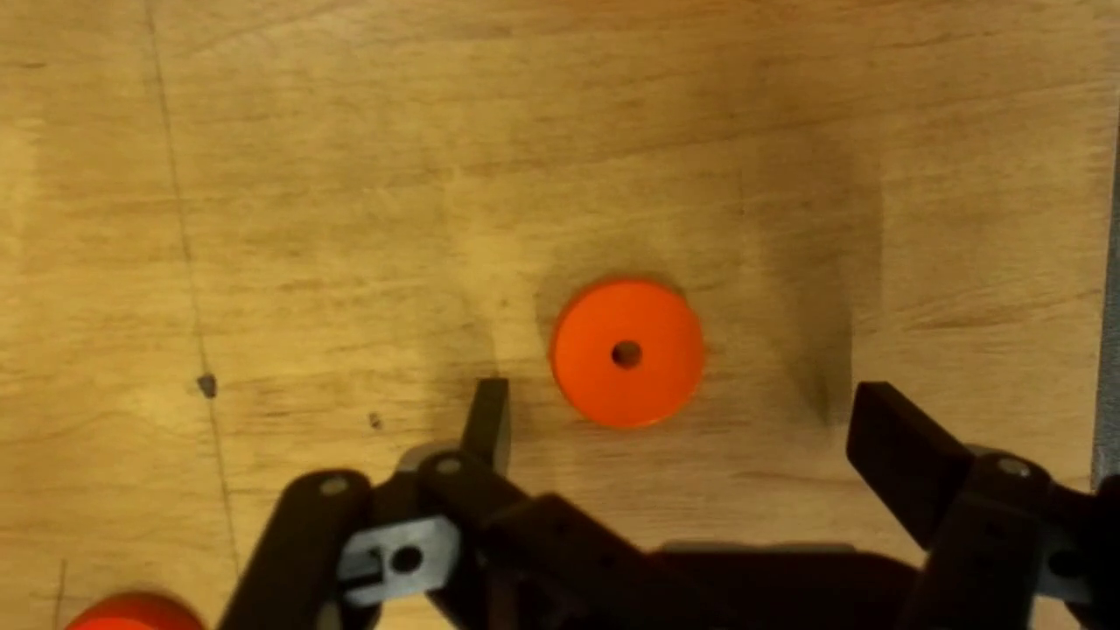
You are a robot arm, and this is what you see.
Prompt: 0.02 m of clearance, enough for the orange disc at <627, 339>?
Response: no

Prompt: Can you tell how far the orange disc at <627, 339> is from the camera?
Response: Close to 15.1 cm.

